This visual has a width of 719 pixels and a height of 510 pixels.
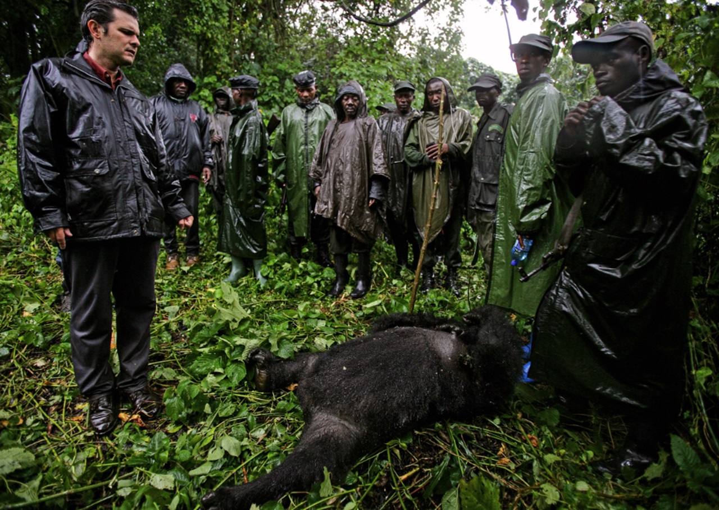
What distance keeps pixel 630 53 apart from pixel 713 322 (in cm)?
141

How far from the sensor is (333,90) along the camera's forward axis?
998 cm

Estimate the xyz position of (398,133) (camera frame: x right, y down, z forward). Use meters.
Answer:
(0.50, -1.57, 5.54)

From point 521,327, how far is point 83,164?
3285 millimetres

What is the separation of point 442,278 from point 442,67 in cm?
876

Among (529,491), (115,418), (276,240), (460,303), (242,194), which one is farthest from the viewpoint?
(276,240)

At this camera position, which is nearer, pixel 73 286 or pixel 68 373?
pixel 73 286

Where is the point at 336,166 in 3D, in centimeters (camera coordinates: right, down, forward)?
(-25, -96, 467)

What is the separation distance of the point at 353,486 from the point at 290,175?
4091 millimetres

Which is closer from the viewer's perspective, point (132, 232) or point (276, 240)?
point (132, 232)

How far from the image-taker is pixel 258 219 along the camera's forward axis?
16.0ft

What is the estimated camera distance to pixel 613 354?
214cm

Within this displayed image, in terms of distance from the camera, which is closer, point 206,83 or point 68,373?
point 68,373

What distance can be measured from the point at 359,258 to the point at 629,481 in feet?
10.4

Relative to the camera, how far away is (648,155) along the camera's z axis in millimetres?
1884

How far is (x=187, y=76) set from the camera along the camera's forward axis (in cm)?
554

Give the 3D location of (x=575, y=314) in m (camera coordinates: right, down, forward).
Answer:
(1.15, 0.31, 2.27)

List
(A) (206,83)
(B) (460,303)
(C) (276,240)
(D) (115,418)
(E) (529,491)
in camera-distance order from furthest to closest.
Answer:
(A) (206,83), (C) (276,240), (B) (460,303), (D) (115,418), (E) (529,491)

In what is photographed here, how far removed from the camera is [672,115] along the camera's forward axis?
190cm

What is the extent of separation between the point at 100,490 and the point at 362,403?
132 cm

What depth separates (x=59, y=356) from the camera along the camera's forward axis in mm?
3047

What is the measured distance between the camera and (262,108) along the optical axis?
936 cm

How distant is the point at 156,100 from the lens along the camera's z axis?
543 centimetres
